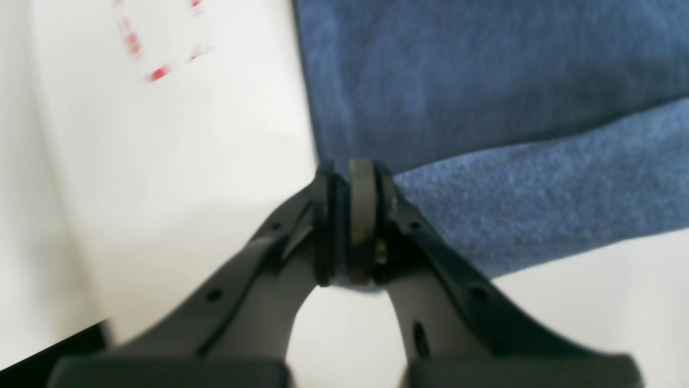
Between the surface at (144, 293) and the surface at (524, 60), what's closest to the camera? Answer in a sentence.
The surface at (524, 60) is closest.

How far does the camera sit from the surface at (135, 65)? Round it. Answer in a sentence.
It's roughly 26 centimeters from the lens.

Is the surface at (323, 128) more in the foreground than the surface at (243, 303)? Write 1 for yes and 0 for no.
0

